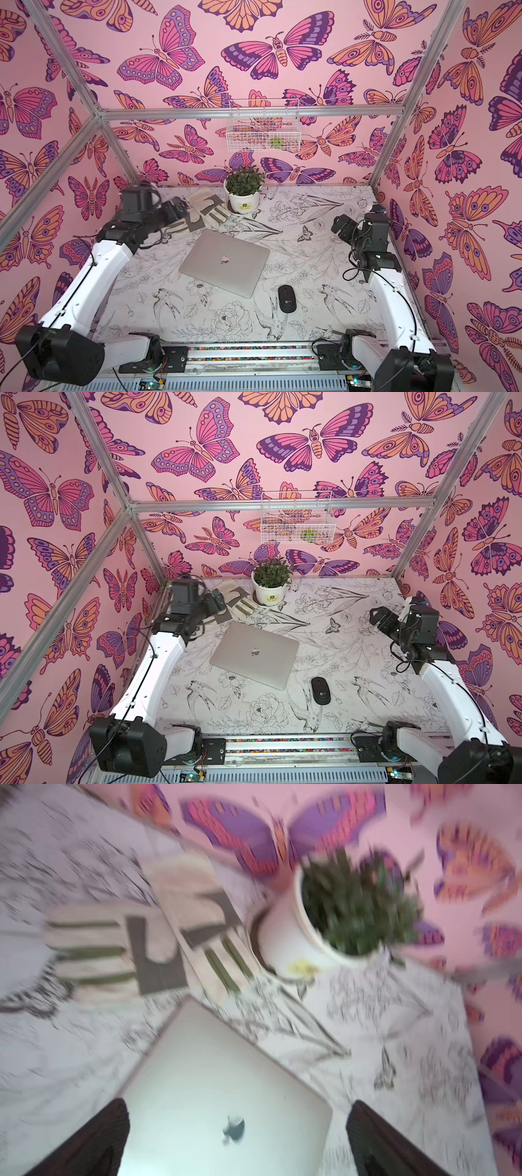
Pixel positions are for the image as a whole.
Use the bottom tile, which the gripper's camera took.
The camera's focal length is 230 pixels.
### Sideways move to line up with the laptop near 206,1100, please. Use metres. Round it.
left 0.04

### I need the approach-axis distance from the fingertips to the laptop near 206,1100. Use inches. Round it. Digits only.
6

